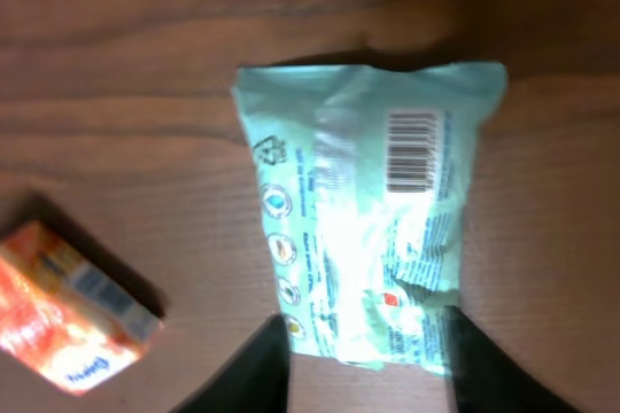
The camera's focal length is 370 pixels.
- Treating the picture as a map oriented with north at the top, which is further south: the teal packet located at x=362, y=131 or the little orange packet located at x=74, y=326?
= the little orange packet
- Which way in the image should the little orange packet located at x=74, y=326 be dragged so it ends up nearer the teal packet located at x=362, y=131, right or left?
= right
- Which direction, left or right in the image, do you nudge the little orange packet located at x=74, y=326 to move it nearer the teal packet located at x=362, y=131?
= right
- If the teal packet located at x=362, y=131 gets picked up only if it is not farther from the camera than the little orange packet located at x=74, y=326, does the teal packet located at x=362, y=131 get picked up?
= yes
